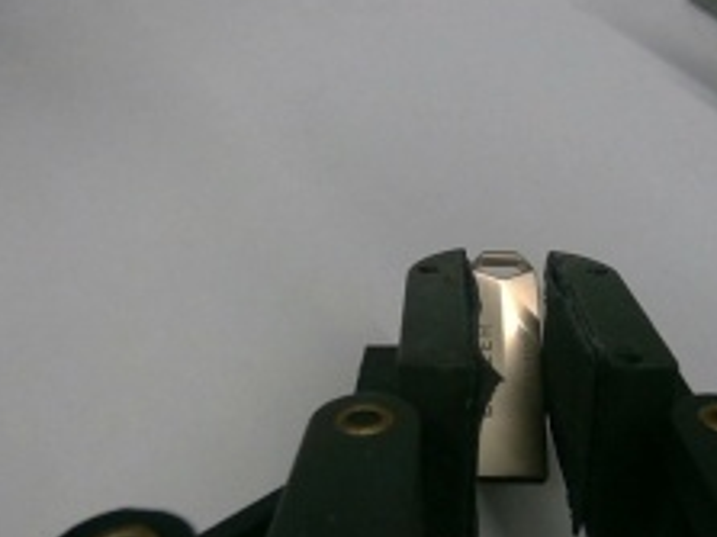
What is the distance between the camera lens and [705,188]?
0.133 metres

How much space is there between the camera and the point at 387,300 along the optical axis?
0.128 m

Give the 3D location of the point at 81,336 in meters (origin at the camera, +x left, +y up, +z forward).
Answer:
(0.049, -0.012, 0.131)

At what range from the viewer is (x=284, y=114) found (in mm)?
156

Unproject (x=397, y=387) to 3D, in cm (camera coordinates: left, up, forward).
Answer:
(-0.5, -1.4, 8.3)

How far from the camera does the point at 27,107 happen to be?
165 millimetres

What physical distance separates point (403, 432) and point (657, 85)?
11.8 centimetres

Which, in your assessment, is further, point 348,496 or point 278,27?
point 278,27

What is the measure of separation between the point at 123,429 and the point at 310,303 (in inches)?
1.46

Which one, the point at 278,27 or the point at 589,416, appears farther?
the point at 278,27

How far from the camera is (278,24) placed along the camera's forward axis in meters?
0.173

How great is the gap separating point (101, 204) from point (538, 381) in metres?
0.099

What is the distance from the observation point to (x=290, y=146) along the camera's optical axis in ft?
0.495

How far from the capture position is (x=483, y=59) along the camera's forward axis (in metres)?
0.159

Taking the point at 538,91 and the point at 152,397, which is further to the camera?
the point at 538,91

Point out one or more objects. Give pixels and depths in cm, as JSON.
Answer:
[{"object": "slim metal USB stick", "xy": [509, 368], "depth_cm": 8.9}]

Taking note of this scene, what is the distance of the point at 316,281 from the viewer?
0.432 ft

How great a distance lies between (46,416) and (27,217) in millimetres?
45
